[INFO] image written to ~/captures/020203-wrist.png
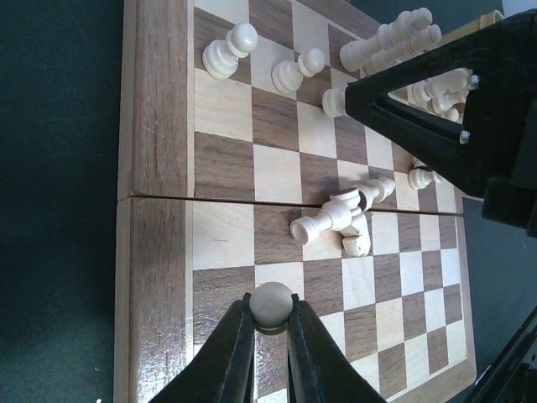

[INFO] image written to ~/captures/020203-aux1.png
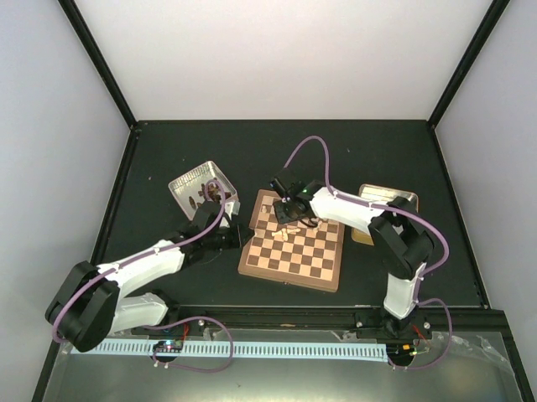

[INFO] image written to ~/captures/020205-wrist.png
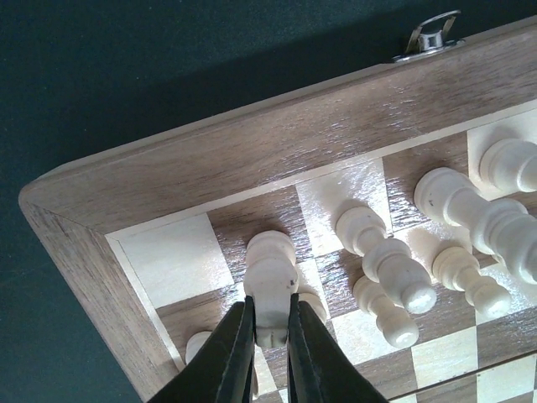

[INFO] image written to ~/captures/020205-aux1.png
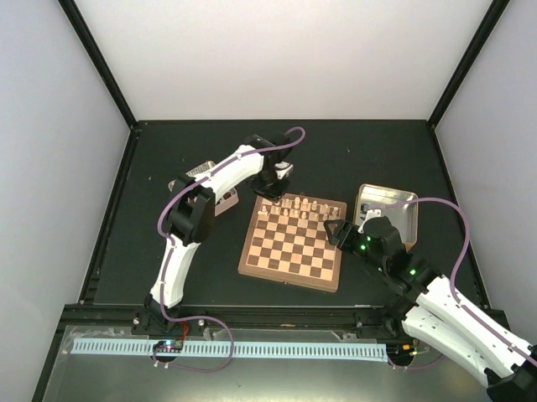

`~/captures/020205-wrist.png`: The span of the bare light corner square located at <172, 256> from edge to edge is 0.03 meters.
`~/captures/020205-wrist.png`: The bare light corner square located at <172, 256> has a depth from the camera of 0.11 meters.
